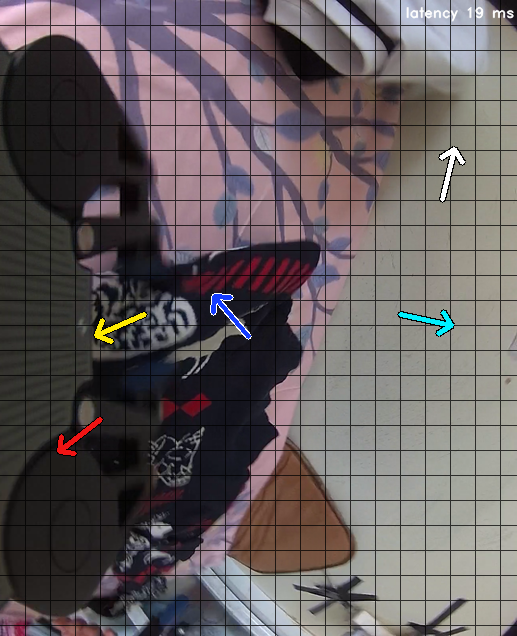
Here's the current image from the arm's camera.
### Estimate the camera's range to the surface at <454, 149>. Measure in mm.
around 192mm

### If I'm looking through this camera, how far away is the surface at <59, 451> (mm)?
around 48mm

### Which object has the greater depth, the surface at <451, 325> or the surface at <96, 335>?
the surface at <451, 325>

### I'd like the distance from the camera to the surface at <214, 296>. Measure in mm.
around 146mm

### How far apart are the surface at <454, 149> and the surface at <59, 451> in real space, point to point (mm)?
around 341mm

